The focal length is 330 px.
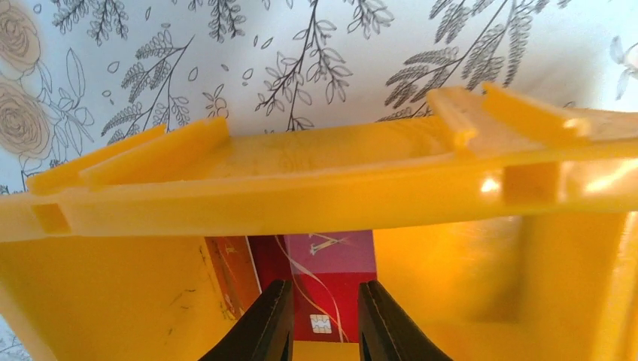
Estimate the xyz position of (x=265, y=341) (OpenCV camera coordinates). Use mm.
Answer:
(-10, 30, 61)

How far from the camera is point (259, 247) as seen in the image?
0.442 ft

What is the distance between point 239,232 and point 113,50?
120mm

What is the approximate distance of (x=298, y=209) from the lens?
58 mm

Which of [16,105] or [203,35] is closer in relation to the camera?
[203,35]

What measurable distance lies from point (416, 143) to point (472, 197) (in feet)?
0.148

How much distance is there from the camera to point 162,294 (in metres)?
0.122

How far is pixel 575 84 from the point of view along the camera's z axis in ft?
0.350

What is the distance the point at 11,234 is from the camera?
0.071 m

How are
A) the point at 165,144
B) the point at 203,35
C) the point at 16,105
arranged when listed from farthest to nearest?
1. the point at 16,105
2. the point at 203,35
3. the point at 165,144

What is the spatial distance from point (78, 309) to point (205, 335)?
6.9cm

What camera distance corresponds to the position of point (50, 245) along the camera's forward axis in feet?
0.274

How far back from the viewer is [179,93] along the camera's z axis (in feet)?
0.446

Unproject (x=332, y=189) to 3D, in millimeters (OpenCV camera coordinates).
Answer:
(2, 2, 55)

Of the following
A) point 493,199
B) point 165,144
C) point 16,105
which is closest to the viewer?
point 493,199

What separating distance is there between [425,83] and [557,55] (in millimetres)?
42

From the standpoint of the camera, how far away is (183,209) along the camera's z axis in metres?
0.061

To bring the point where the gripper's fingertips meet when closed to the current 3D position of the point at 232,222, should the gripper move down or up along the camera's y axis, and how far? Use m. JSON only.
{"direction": "up", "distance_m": 0.026}

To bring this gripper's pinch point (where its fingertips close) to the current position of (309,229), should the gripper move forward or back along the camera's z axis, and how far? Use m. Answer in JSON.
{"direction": "back", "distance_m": 0.035}

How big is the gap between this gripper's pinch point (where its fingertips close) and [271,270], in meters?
0.050

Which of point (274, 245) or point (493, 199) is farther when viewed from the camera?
point (274, 245)

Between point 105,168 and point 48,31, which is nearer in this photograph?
point 105,168

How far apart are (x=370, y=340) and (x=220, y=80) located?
10.8 centimetres

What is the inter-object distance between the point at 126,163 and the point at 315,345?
0.393ft

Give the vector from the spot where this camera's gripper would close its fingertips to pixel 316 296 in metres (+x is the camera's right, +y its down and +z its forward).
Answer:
(-0.004, 0.016, 0.045)

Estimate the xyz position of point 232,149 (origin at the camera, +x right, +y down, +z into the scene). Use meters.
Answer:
(-0.033, -0.011, 0.122)

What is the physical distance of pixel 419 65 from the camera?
0.373 ft
